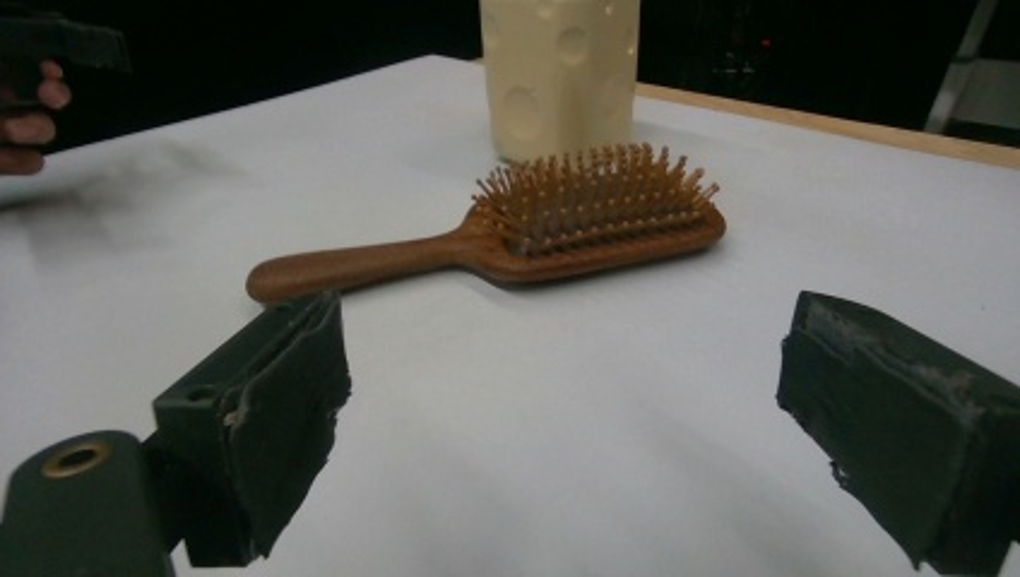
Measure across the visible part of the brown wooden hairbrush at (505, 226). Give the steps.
Real size: about 27.2 cm
Edge pixels: (248, 277), (716, 186)
Apparent size = sqrt((716 - 248)^2 + (277 - 186)^2) = 477 px
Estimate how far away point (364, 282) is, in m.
0.261
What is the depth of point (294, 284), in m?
0.247
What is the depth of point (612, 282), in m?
0.253
